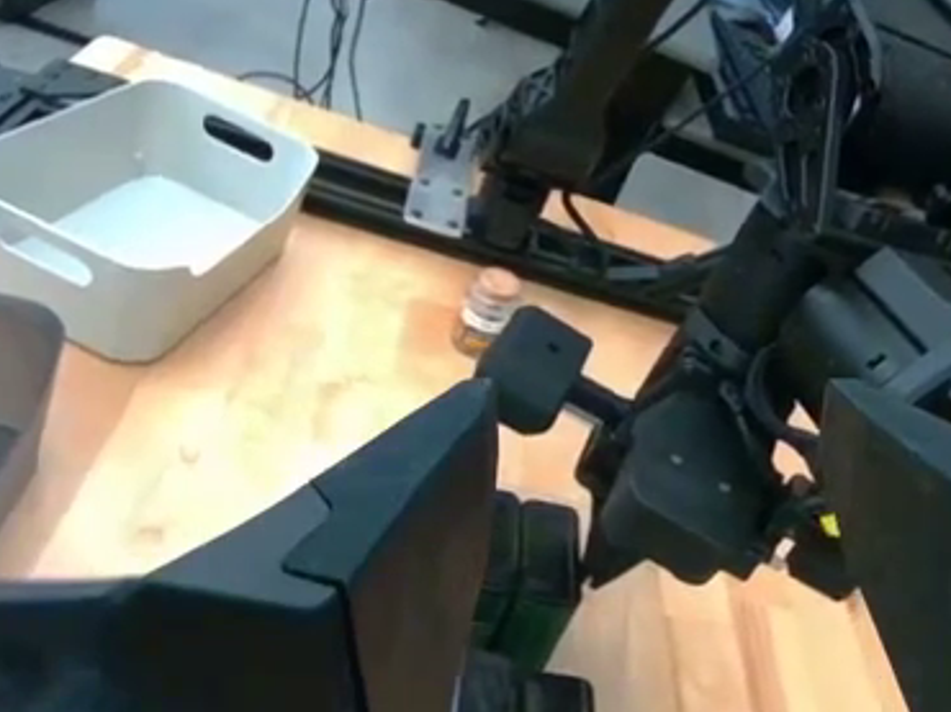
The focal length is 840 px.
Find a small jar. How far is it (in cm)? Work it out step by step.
Location: (497, 289)
Edges: (460, 351), (508, 272)
Span in the image = sqrt((508 - 460)^2 + (351 - 272)^2) = 92 px
Physical span ≈ 6.9 cm
Depth = focal length * physical span / span in the image = 840 * 6.9 / 92 = 63.0 cm
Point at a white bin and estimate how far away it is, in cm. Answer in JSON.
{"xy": [124, 199], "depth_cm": 59.4}
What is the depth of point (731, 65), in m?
1.097
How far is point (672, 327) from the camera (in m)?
0.750
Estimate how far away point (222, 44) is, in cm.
252.9
